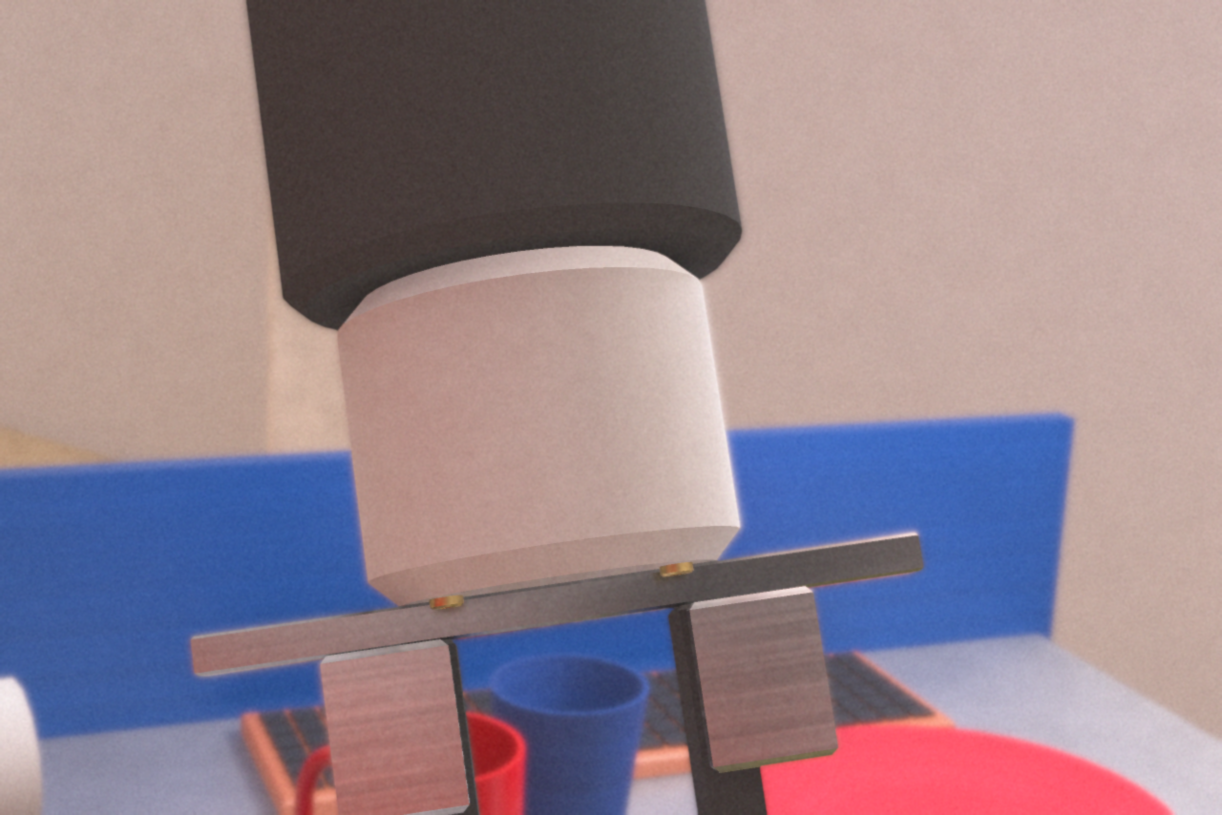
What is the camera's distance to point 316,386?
3.43 m

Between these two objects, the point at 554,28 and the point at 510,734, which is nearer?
the point at 554,28

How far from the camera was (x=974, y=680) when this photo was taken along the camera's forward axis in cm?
129.0

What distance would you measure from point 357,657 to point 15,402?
466.7cm

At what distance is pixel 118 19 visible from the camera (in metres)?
4.23

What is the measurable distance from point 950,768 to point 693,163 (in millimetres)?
915

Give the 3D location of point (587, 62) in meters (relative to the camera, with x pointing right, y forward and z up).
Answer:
(-0.003, 0.257, 0.048)

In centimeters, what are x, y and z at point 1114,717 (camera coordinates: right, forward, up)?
(33.8, 123.7, -20.8)

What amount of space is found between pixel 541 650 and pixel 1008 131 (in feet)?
6.61

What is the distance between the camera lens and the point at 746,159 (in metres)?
3.32

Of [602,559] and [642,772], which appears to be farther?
[642,772]

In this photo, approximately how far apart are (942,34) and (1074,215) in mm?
376

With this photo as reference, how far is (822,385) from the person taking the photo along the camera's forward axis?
3305 mm

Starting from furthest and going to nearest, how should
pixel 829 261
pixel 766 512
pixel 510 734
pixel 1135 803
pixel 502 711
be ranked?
pixel 829 261 > pixel 766 512 > pixel 1135 803 > pixel 502 711 > pixel 510 734

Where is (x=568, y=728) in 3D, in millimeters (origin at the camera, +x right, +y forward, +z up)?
(-21, 927, -162)

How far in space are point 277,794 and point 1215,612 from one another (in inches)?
88.14

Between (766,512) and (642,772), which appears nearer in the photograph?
(642,772)

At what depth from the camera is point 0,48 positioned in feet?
14.74

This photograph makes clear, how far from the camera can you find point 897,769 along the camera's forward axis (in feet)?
3.67

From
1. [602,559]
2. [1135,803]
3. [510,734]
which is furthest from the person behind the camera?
[1135,803]

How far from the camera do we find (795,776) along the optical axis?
109.3 centimetres

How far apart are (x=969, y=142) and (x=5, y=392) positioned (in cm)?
273.1

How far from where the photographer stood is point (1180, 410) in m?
2.93
